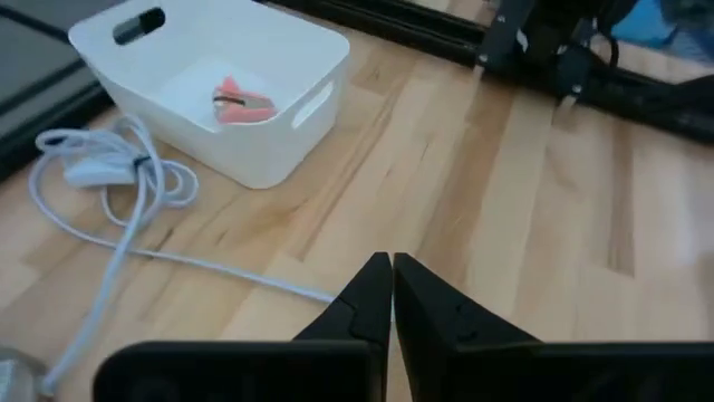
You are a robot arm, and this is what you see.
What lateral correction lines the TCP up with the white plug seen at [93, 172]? 21.2 centimetres to the left
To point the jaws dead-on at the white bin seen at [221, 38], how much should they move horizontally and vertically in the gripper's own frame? 15.3 centimetres to the left; 9.0 centimetres up
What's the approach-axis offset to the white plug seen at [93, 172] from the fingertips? Approximately 16.6 centimetres
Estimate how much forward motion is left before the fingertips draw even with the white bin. Approximately 30.9 centimetres
